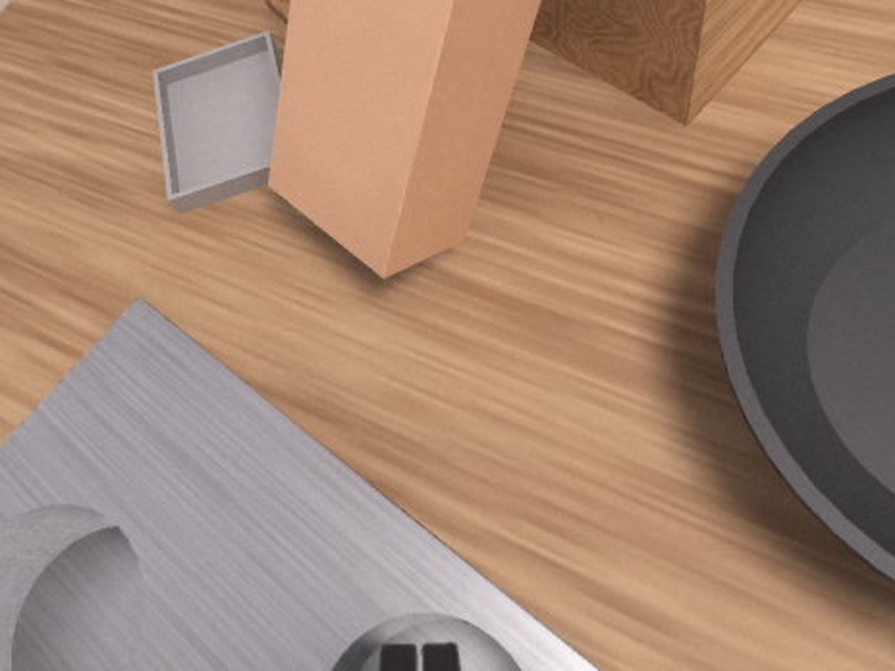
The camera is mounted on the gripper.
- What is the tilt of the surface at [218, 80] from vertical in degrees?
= 89
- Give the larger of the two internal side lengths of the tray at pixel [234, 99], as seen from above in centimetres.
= 6.6
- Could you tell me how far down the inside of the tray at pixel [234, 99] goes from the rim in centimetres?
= 0.8
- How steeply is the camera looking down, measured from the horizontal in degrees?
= 65
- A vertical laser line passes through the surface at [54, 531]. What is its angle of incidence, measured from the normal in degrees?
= 90
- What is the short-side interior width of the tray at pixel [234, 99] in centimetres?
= 4.8
